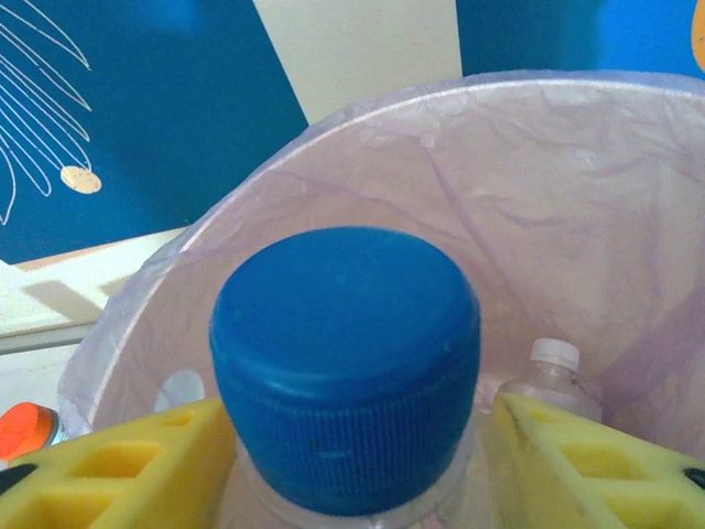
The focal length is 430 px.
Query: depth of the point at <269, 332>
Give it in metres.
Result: Depth: 0.065 m.
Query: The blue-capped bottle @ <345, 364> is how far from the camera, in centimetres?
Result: 5.9 cm, roughly.
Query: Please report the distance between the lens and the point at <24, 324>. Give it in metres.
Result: It's about 0.630 m away.
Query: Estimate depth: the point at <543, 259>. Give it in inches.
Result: Maybe 9.7 in.
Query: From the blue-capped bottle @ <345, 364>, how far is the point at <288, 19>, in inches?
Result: Best guess: 11.2 in.
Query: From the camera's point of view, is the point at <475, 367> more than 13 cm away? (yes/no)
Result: no
